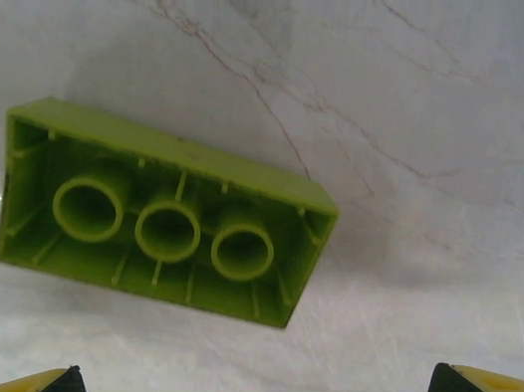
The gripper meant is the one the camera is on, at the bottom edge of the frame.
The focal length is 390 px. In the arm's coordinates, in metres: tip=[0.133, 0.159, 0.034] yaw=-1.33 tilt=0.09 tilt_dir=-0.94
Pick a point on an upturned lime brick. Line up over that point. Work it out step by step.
Upturned lime brick: at (165, 224)
Going straight down, the gripper lands at: (248, 319)
Error right in the picture ≈ -0.019 m
Error up in the picture ≈ 0.037 m
Picture right, in the arm's axes = (cos(yaw), sin(yaw)) = (cos(-1.33), sin(-1.33)) = (0.238, -0.971)
Picture up, in the arm's axes = (-sin(yaw), cos(yaw)) = (0.971, 0.238)
Move = error right · picture right + error up · picture up = -0.019 · (0.238, -0.971) + 0.037 · (0.971, 0.238) = (0.031, 0.027) m
Target = tip + move = (0.133, 0.159) + (0.031, 0.027) = (0.164, 0.186) m
Length of the move = √(0.031² + 0.027²) = 0.041 m
Already lined up (within 0.02 m)? 0.041 ≥ 0.02, so no
